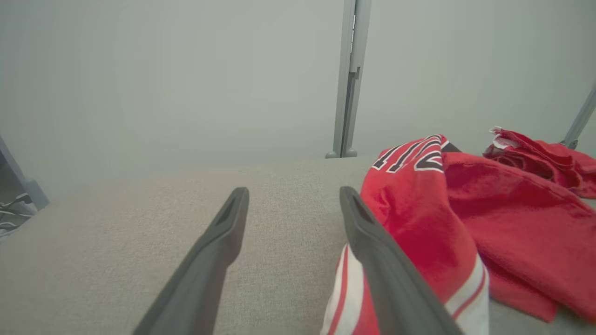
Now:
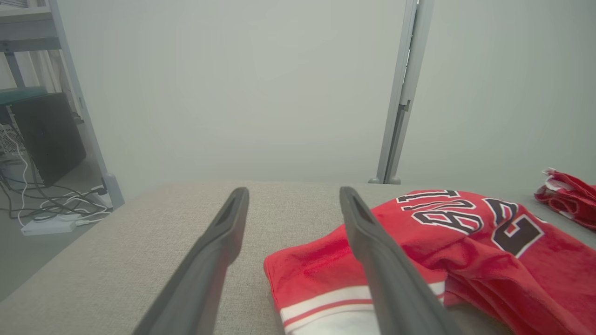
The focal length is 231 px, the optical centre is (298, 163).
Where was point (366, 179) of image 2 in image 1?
[323, 154]
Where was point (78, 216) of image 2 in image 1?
[2, 232]
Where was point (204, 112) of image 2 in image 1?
[129, 94]
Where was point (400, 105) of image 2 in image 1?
[350, 73]
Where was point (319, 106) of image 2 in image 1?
[265, 78]
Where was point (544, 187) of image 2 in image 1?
[491, 146]
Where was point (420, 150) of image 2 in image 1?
[373, 119]
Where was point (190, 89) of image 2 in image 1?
[106, 67]
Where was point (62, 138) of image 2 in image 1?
out of view
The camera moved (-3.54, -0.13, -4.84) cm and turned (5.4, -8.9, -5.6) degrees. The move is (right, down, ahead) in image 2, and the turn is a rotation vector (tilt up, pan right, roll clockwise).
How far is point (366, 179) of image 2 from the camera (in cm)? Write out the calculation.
Same point in image 1: (323, 154)
Lens distortion: small
With the camera's turn undone = (323, 154) rotated by (-5.4, 8.9, 5.6) degrees = (360, 180)
Parallax in x = 360 - 366 = -6 px, too small to triangulate
Estimated depth ~ 81.2 cm
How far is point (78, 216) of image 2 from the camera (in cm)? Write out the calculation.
Same point in image 1: (2, 232)
Lens distortion: too large to triangulate
Estimated depth ~ 99.1 cm
